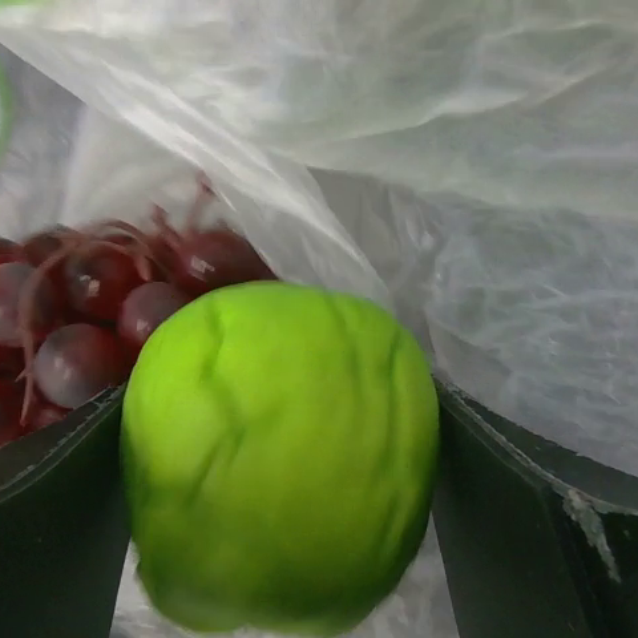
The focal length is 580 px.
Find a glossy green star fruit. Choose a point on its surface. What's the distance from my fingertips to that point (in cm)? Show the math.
Where the fingertips would meet: at (283, 387), depth ~ 14.9 cm
Glossy green star fruit: at (281, 412), depth ~ 10.5 cm
Forward = object depth - fingertip depth = 10.5 - 14.9 = -4.4 cm
Right of the fingertips ~ 0.0 cm
Down from the fingertips ~ 0.0 cm
Distance = sqrt(forward**2 + right**2 + down**2) = sqrt((-4.4)**2 + 0.0**2 + 0.0**2) = 4.4 cm
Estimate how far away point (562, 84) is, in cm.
16.4
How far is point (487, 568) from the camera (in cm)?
9.9
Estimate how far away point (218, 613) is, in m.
0.10
